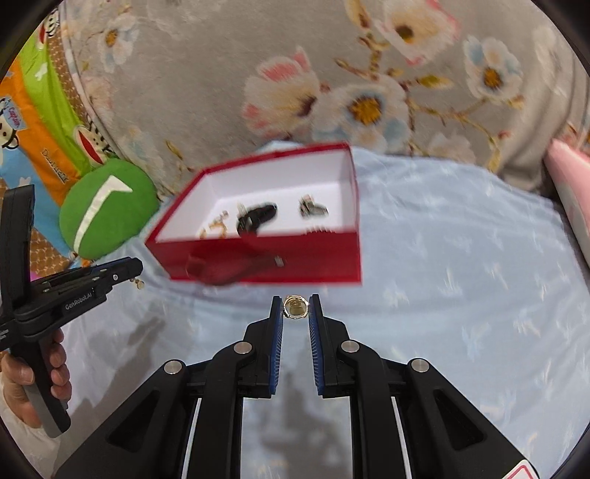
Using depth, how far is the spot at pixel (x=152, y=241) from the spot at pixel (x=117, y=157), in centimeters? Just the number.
50.9
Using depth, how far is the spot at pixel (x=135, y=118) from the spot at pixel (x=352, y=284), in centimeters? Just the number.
64.8
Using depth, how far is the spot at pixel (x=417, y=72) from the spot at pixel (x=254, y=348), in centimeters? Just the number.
49.7
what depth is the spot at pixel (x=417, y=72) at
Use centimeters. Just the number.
29.4
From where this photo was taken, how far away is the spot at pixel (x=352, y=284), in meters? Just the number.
0.286
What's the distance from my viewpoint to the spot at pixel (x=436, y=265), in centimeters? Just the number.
27.8
